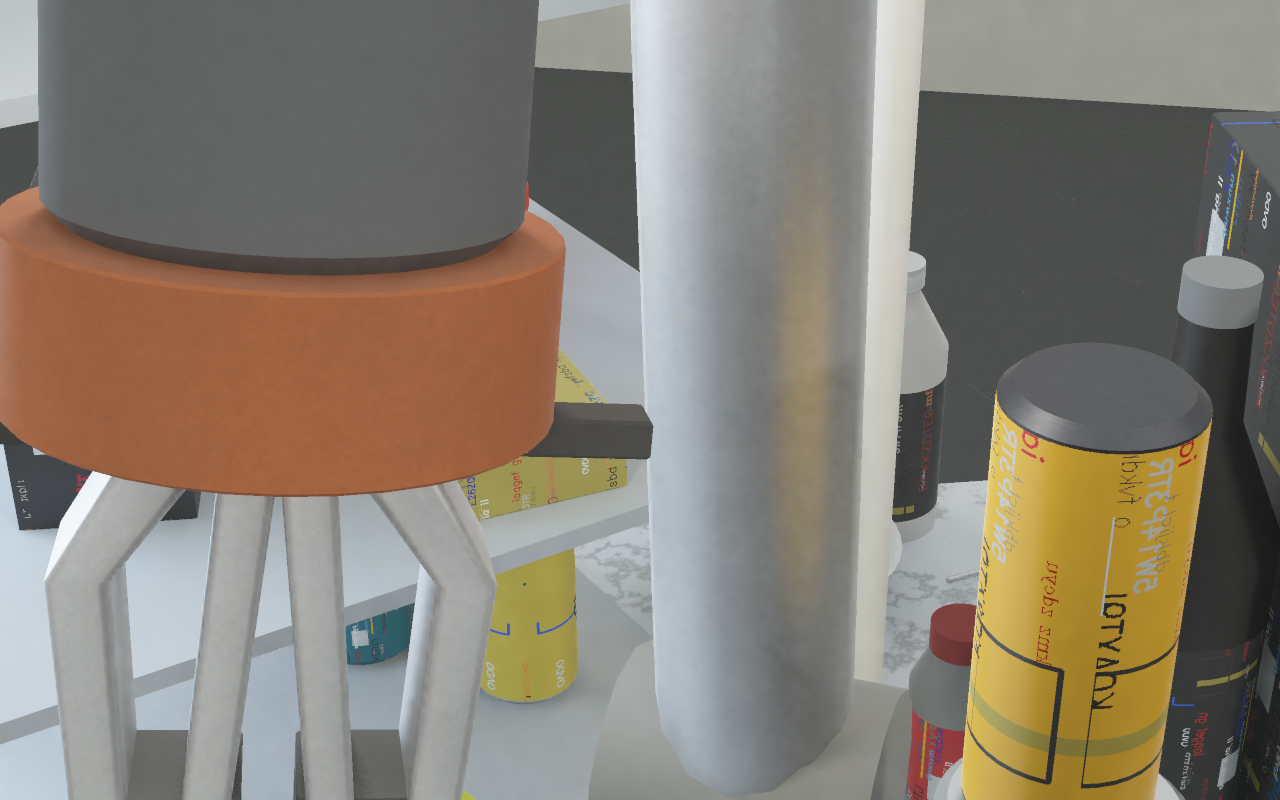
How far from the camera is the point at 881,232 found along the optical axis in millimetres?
768

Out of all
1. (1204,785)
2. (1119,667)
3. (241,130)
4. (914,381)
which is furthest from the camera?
(914,381)

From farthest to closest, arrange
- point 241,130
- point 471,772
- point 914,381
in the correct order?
point 914,381 → point 471,772 → point 241,130

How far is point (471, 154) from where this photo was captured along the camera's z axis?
257mm

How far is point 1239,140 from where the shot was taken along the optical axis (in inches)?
33.83

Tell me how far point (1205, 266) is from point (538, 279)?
0.547m

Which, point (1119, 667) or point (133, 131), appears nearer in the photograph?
point (133, 131)

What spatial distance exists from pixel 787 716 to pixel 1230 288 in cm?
26.2

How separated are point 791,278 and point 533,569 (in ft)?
1.496

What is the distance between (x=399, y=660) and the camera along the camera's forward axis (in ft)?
3.392

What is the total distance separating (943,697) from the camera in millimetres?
887

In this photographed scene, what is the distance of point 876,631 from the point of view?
860 mm

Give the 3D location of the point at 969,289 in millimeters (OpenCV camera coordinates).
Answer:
(530, -178, 3184)

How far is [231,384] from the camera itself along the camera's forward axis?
24.5 cm

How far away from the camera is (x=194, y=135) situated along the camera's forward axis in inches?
9.56

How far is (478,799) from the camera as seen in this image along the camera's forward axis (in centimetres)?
93.7

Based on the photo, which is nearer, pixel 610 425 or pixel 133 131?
pixel 133 131

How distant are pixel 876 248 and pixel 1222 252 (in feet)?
0.654

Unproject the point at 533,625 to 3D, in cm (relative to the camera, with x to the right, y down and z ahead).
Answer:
(-5.2, 11.1, 97.3)

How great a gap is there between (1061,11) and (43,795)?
10.716ft

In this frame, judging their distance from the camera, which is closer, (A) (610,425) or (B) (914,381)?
(A) (610,425)

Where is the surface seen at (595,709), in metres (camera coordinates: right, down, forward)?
(-0.022, 0.156, 0.996)

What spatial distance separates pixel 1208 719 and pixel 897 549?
27.5 centimetres
